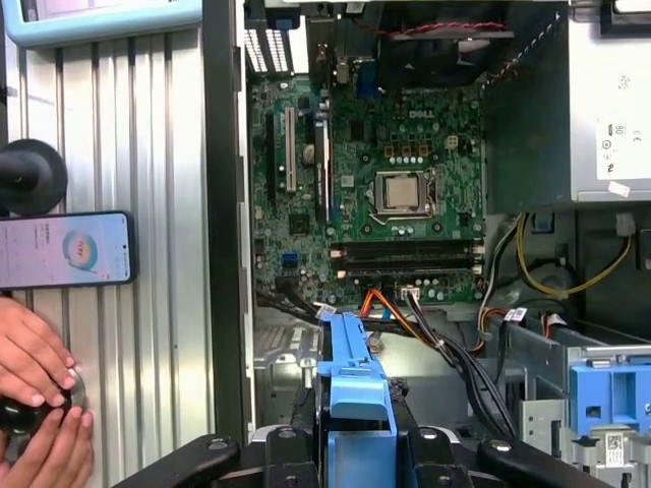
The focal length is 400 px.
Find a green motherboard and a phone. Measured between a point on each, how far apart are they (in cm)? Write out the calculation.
Green motherboard: pixel (403, 172), depth ≈ 42.3 cm
Phone: pixel (64, 249), depth ≈ 42.8 cm
Gap in the image plane ≈ 37.1 cm
Depth gap = 42.8 − 42.3 = 0.5 cm
Distance = √(gap in the image plane² + depth gap²) = √(37.1² + 0.5²) = 37.1 cm
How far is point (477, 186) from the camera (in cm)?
43.0
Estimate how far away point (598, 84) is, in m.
0.287
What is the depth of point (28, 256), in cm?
42.9
